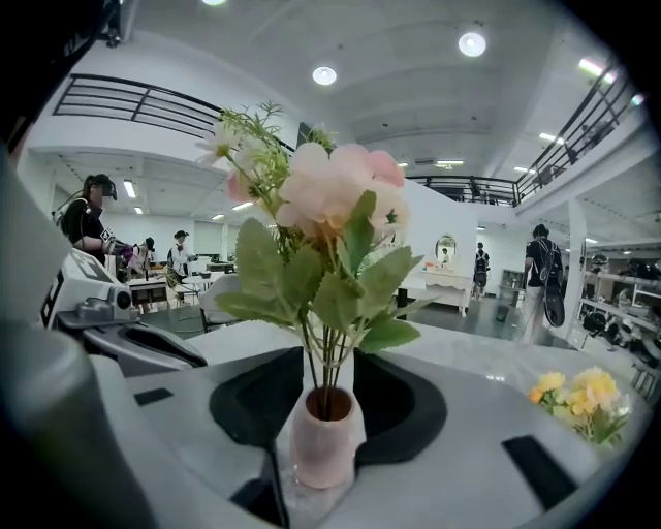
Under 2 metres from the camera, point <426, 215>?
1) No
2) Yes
1) No
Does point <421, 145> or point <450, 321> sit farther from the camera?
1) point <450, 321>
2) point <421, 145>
2) point <421, 145>
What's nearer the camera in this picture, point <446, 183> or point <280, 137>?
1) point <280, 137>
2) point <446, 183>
1) point <280, 137>
